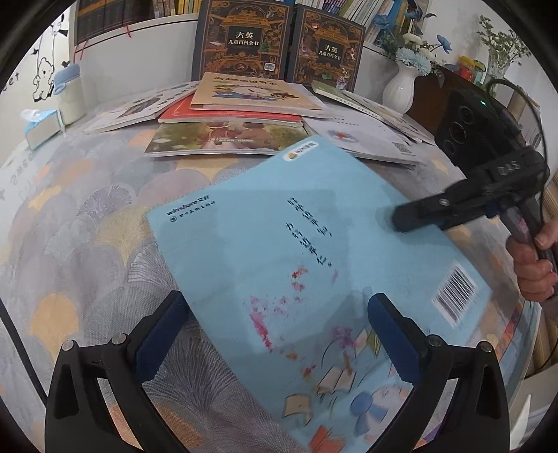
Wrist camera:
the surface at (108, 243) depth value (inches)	5
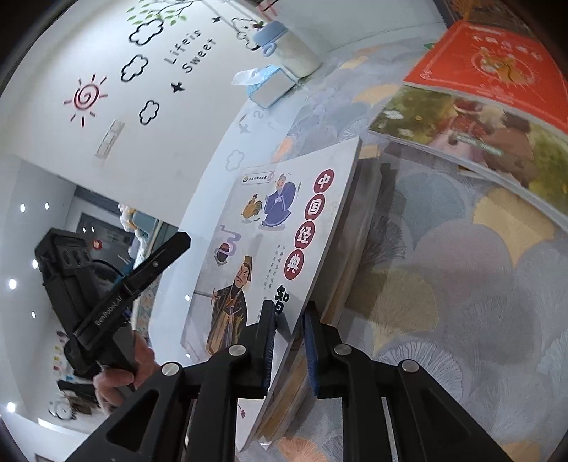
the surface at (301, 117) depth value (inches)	10
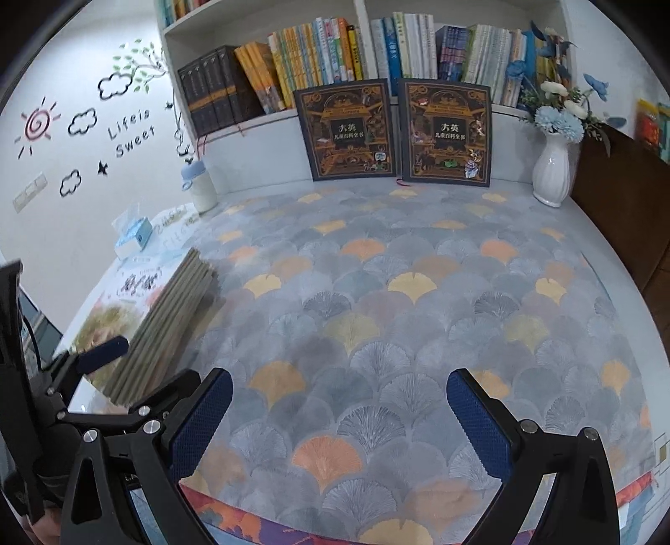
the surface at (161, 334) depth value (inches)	10
